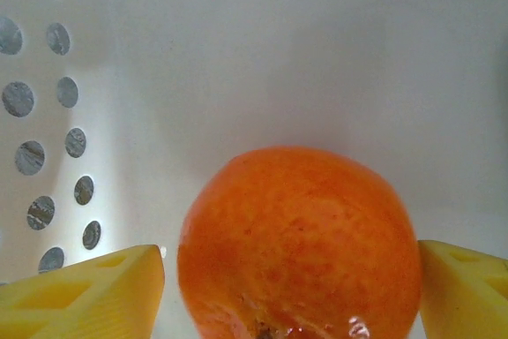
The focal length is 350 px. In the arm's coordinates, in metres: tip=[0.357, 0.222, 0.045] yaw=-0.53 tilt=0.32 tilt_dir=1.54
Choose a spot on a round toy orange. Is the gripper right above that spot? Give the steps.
Round toy orange: pixel (300, 226)
Where the gripper would land: (287, 259)
Offset right in the picture ≈ 0.006 m
Offset up in the picture ≈ 0.018 m
Picture right, in the arm's axes = (cos(yaw), sin(yaw)) = (cos(-0.53), sin(-0.53)) = (0.863, -0.506)
Picture up, in the arm's axes = (-sin(yaw), cos(yaw)) = (0.506, 0.863)
Move = offset right × picture right + offset up × picture up = 0.006 × (0.863, -0.506) + 0.018 × (0.506, 0.863) = (0.014, 0.012) m
Goal = tip + move = (0.357, 0.222) + (0.014, 0.012) = (0.371, 0.234) m
Length of the move = √(0.014² + 0.012²) = 0.018 m
Lined up (within 0.02 m)? 0.018 < 0.02, so yes
